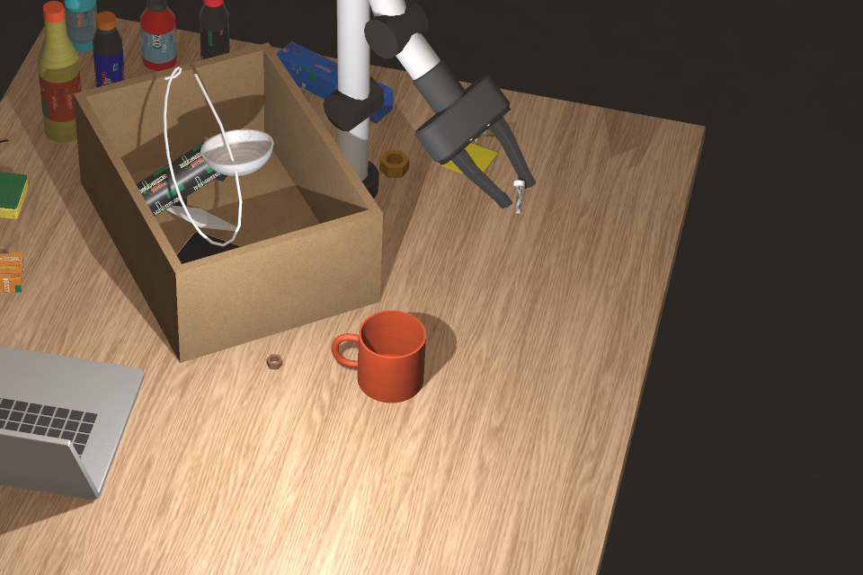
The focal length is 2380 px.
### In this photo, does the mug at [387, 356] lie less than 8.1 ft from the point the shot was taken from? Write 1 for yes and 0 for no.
0

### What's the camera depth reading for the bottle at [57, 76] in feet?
11.4 ft

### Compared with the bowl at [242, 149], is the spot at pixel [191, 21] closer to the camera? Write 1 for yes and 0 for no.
0

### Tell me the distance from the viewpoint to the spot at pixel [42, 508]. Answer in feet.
10.0 ft

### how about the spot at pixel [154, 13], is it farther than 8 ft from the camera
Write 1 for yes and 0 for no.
1

